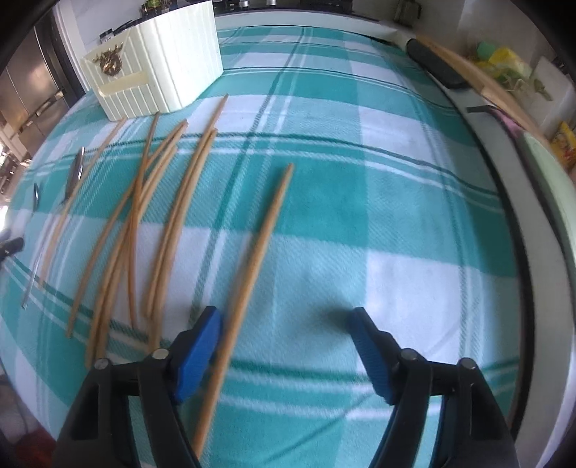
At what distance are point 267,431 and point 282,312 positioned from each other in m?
0.073

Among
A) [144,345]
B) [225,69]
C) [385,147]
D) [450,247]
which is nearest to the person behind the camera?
[144,345]

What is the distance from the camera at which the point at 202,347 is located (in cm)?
8.1

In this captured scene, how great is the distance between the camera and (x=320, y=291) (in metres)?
0.123

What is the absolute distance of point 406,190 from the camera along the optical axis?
157mm

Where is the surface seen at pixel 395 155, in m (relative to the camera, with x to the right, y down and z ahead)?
(0.096, -0.072, 0.174)

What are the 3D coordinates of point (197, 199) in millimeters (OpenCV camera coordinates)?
(-65, -25, 151)

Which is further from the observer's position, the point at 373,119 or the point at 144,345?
the point at 373,119

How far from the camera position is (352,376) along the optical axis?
0.101 meters

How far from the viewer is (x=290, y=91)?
0.716 ft

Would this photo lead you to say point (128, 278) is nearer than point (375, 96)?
Yes

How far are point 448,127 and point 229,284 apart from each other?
12.22 inches

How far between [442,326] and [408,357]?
2.85 inches

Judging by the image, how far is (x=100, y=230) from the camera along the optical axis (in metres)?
0.139

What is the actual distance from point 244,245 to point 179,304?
55 millimetres

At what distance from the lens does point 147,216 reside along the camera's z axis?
0.474 ft

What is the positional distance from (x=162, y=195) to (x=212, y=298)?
0.092 metres

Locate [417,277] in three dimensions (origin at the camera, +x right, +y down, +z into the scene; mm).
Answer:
(85, 27, 126)

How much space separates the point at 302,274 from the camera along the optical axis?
5.03 inches

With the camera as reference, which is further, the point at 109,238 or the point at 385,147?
the point at 385,147

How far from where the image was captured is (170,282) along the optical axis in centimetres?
12.4

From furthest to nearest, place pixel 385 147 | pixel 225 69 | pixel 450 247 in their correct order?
pixel 225 69 > pixel 385 147 > pixel 450 247

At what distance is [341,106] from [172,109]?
0.622ft
